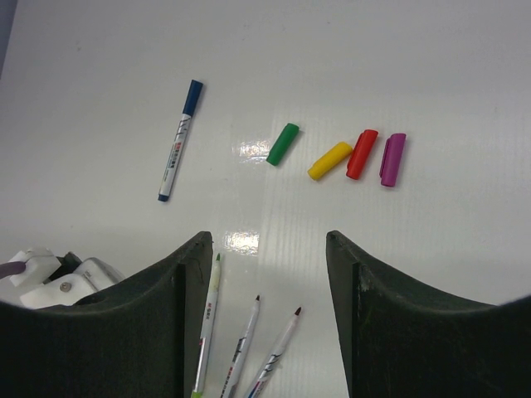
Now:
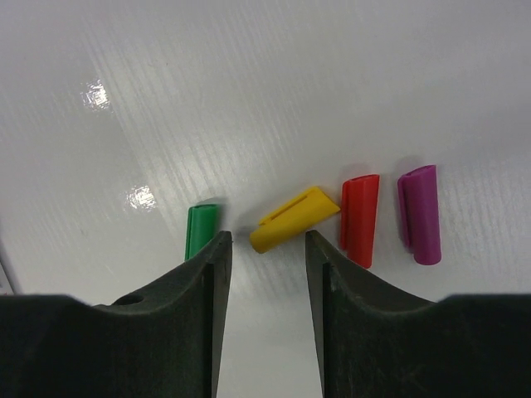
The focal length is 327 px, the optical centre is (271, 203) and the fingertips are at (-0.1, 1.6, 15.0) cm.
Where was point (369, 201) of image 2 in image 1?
[367, 145]
